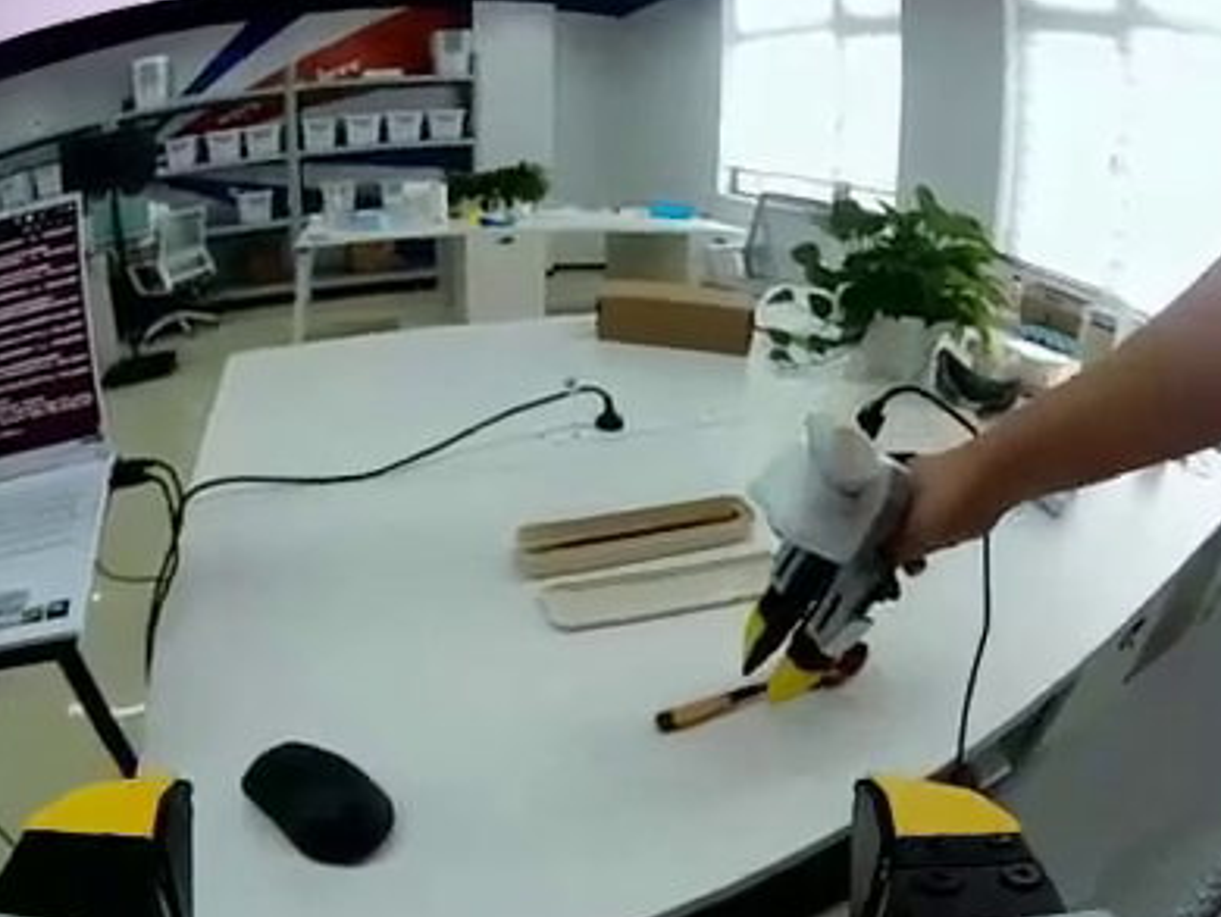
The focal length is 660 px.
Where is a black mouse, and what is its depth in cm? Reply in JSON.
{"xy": [314, 796], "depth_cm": 33.8}
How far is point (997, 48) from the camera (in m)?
1.94
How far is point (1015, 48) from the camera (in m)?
1.88
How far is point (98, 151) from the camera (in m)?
2.50
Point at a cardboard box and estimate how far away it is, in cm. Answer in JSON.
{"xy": [677, 317], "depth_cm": 117.7}
